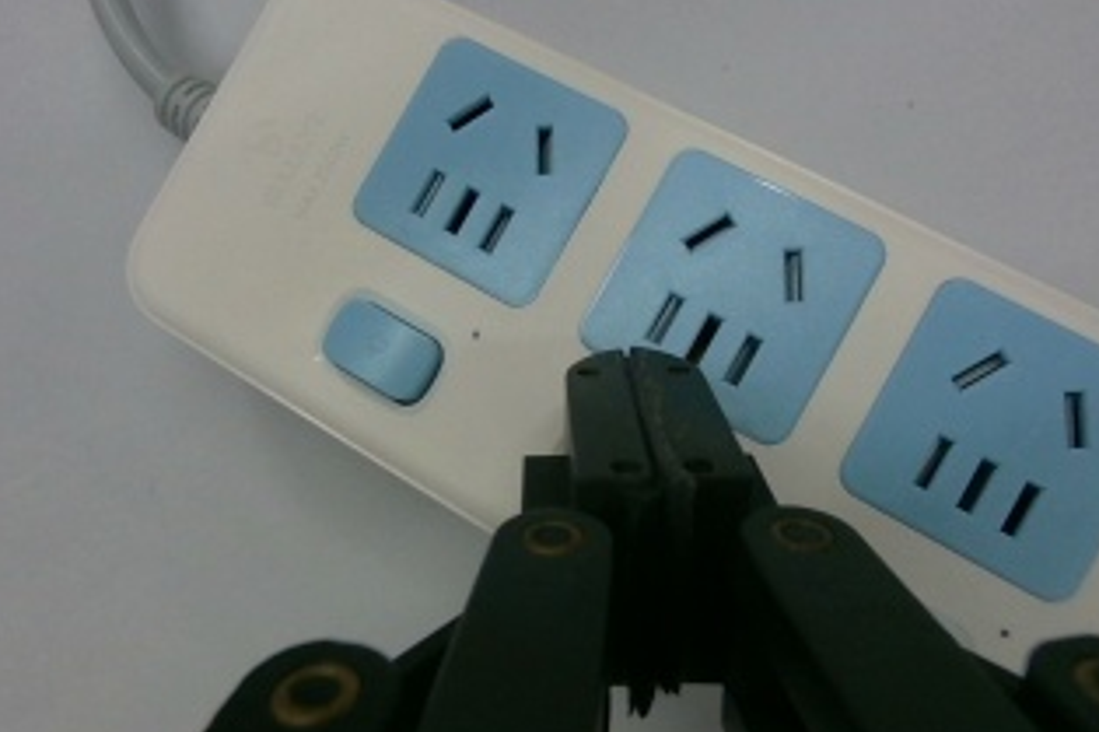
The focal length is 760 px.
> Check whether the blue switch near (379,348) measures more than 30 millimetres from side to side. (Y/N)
N
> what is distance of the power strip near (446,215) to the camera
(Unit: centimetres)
11.8 centimetres
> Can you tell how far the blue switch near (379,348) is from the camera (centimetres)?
11.6 centimetres
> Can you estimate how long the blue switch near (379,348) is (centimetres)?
1.8 centimetres
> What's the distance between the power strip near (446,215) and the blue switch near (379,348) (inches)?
0.9 inches
